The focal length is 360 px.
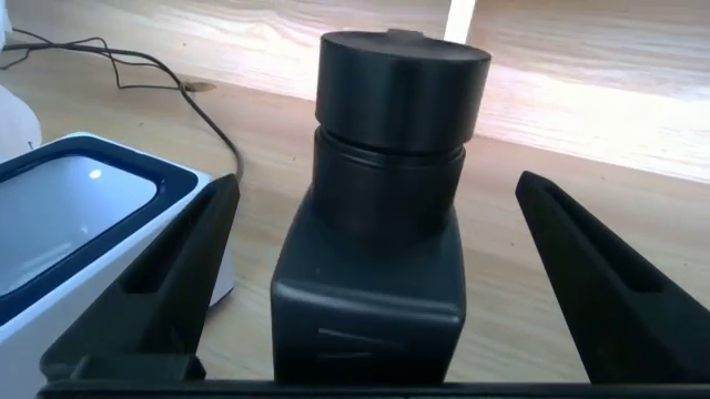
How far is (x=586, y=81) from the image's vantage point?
0.336 metres

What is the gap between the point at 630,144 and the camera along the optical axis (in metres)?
0.351

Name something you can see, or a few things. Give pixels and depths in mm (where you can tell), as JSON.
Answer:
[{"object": "black bottle", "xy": [382, 211], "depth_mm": 67}, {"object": "scanner", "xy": [77, 216]}]

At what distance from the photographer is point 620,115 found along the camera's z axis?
1.120ft

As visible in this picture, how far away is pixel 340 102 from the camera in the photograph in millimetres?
61

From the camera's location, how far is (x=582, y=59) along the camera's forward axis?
12.91 inches

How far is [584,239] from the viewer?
90 mm

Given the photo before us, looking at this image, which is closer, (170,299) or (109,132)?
(170,299)

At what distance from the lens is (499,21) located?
1.101 feet

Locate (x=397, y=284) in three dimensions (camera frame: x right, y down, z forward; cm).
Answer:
(0.7, 1.4, 6.1)

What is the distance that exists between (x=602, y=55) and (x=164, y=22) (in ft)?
1.742

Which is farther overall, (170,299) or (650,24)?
(650,24)

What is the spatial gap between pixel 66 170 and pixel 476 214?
0.249m

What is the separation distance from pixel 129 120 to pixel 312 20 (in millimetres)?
229

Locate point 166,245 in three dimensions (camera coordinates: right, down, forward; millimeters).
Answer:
(-45, 11, 87)

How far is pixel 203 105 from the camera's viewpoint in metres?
0.428

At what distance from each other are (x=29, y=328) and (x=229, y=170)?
0.213 m

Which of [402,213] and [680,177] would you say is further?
[680,177]
